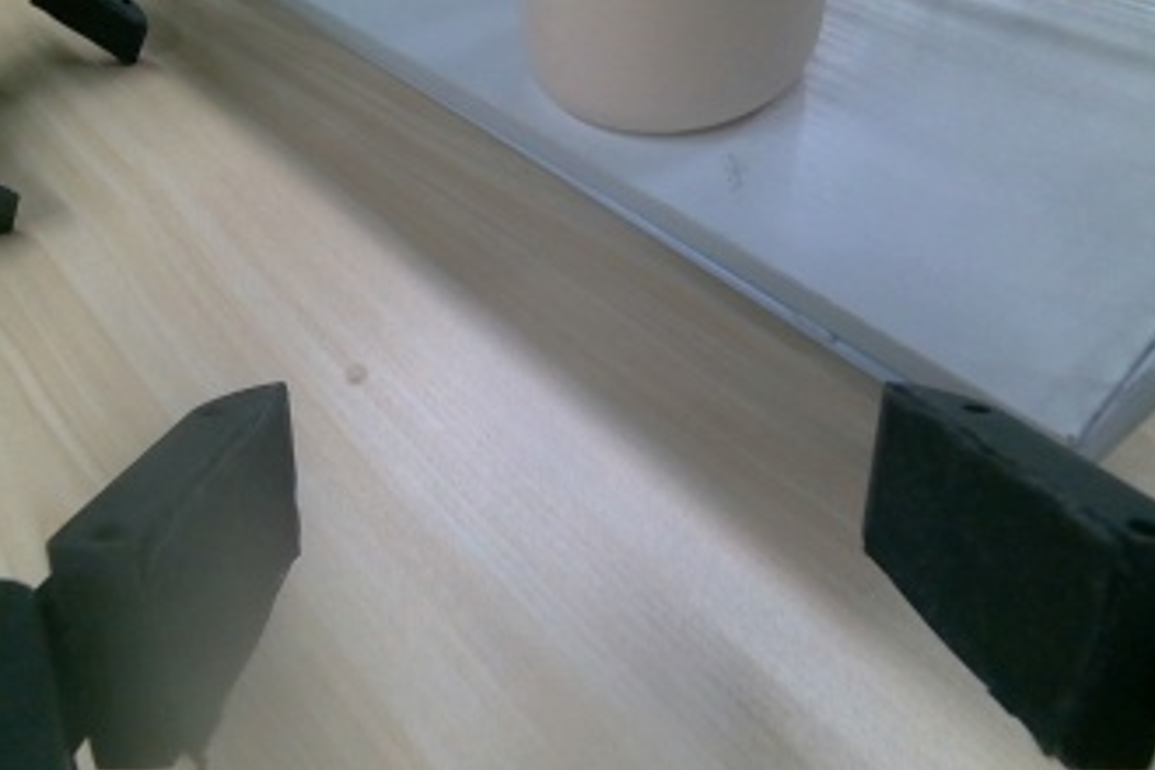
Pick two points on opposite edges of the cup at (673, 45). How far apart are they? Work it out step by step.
Real size ≈ 7.7 cm
Edges: (530, 45), (813, 45)
Size in pixels = 813 − 530 = 283 px
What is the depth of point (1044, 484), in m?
0.072
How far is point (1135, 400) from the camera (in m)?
0.155
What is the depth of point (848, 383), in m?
0.178
